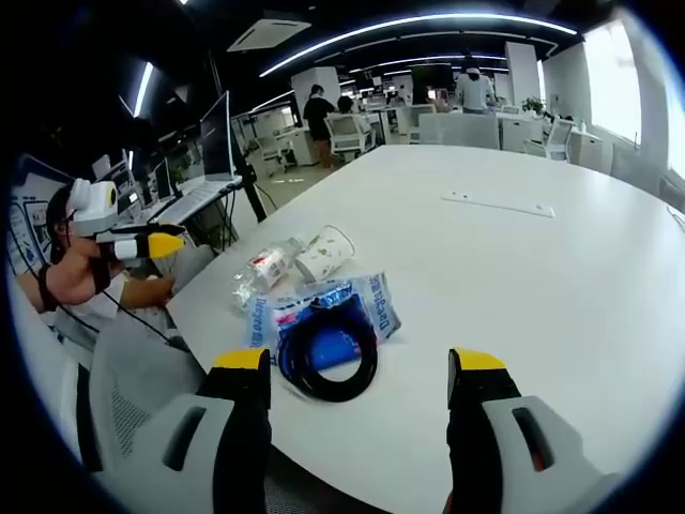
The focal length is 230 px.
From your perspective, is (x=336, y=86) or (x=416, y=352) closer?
(x=416, y=352)

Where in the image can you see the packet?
[369, 302]

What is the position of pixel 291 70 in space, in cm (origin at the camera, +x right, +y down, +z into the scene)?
(-146.2, -438.0, 405.9)

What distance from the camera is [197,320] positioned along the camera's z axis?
338 mm

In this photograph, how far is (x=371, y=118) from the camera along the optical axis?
3219 millimetres

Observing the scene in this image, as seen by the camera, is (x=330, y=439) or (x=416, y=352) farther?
(x=416, y=352)

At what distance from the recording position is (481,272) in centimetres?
30.3

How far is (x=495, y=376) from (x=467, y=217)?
0.415 metres

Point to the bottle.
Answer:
(262, 268)

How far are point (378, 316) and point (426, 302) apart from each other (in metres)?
0.070

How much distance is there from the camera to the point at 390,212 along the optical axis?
0.502 metres

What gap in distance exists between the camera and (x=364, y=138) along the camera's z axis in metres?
2.668

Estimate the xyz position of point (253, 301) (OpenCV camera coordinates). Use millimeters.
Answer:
(-151, 78, 318)

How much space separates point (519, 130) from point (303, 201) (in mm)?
2859

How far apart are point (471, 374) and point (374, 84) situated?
3.758 meters

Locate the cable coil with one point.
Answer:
(326, 348)

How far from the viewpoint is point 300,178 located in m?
3.611

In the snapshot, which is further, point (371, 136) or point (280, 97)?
point (280, 97)

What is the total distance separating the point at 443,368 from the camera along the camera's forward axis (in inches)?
8.17

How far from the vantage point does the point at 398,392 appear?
0.652 ft
